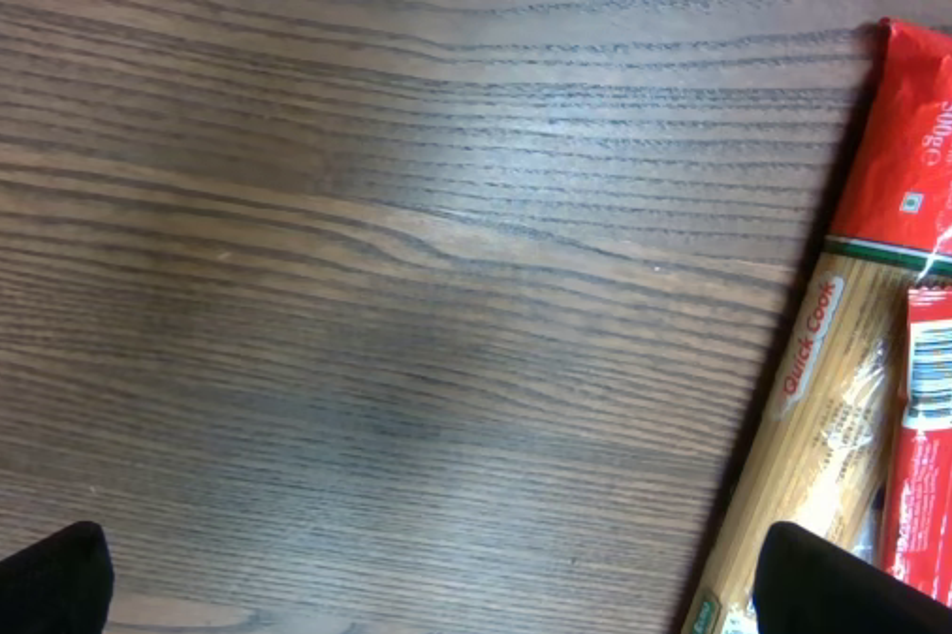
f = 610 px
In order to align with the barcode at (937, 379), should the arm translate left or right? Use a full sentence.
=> The barcode at (937, 379) is positioned to the gripper's right.
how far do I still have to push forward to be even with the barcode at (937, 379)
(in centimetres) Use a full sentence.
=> The barcode at (937, 379) lies ahead of the gripper tips, along the gripper axis, by 8 centimetres.
